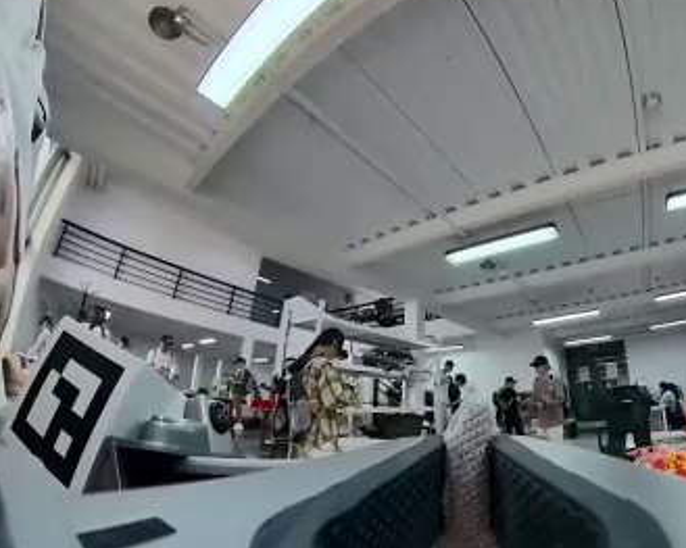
Looking through the camera, point (578, 105) is about 1.59 meters away.
Point (272, 215) has a depth from the camera of 3.73 meters.
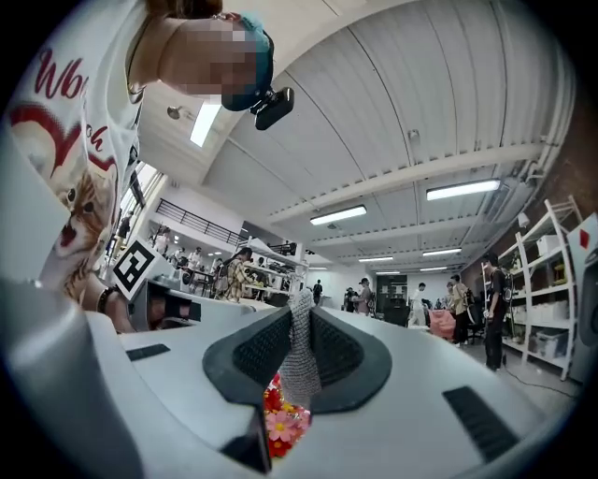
Looking through the camera, point (374, 154) is about 1.73 meters away.
Point (385, 282) has a depth from the camera of 5.19 meters.
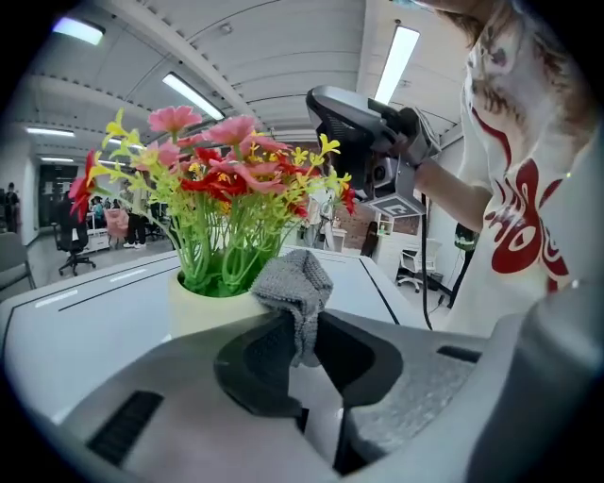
Looking through the camera, point (378, 250) is about 2.64 meters away.
Point (390, 219) has a depth from the camera of 2.70 meters.
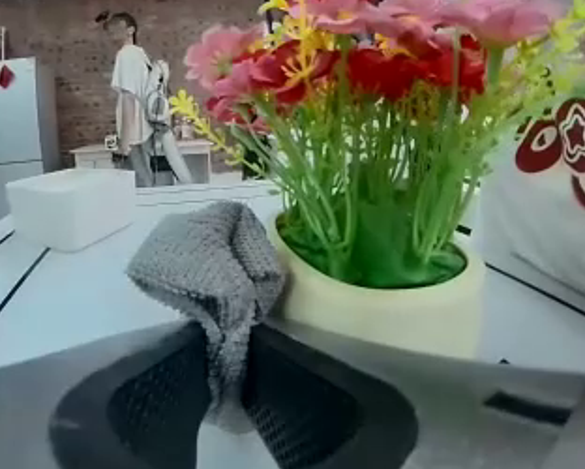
Looking through the camera, point (49, 336) is about 0.15 meters away.
Point (30, 70) has a depth from the camera of 1.37 meters.
